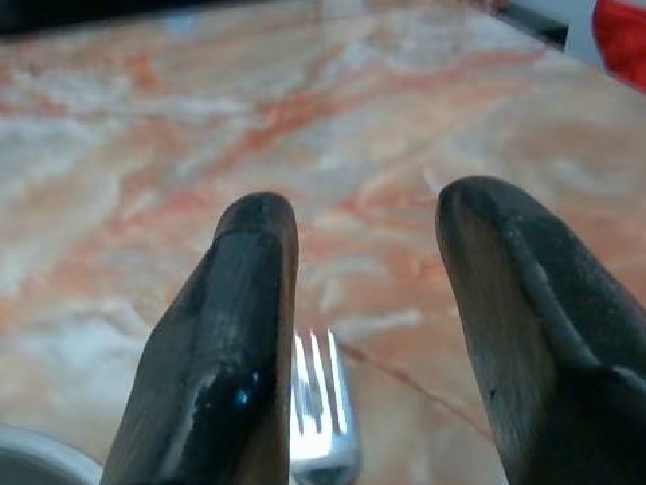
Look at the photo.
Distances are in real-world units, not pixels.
distance from point (329, 278) to point (639, 132) is roughly 23 cm
Of point (639, 132) and point (47, 71), the camera is farther from point (47, 71).
Point (390, 319) appears at a camera distance of 23 cm.
